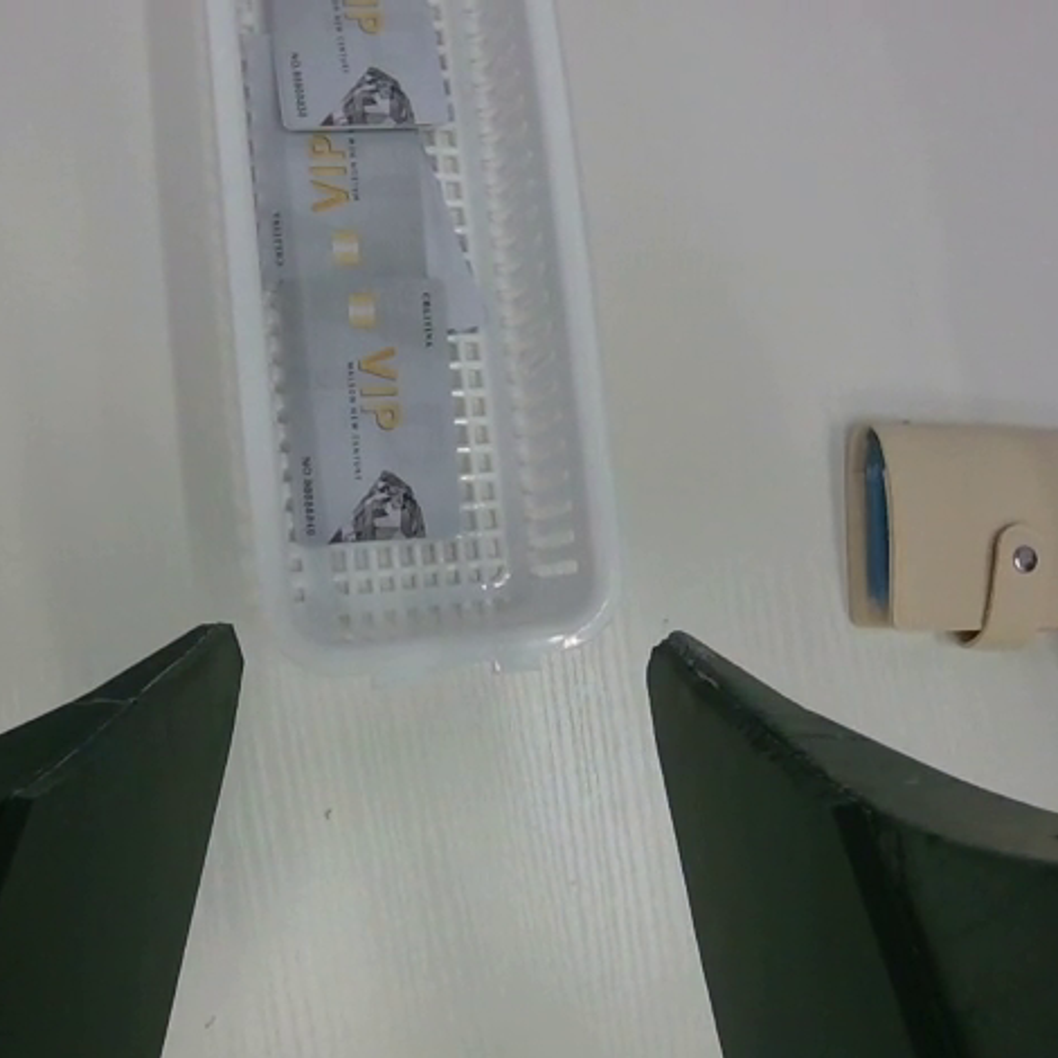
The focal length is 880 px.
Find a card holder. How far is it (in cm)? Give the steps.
Location: (984, 530)
Edge pixels: (987, 426), (987, 647)
Span in pixels = 647 − 426 = 221 px
Physical span ≈ 8.6 cm
Depth = focal length × physical span / span in pixels = 880 × 8.6 / 221 = 34.2 cm
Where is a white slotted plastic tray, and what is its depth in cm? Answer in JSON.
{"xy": [514, 590], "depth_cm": 29.4}
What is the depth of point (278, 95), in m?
0.286
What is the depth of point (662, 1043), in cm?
29.0
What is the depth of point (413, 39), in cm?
29.9
